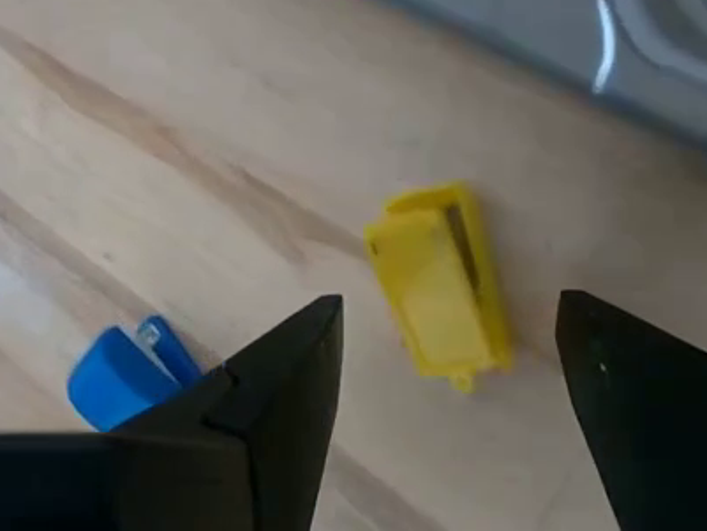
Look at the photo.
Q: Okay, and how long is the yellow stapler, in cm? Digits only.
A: 4.4
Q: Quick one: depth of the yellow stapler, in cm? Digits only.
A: 10.4
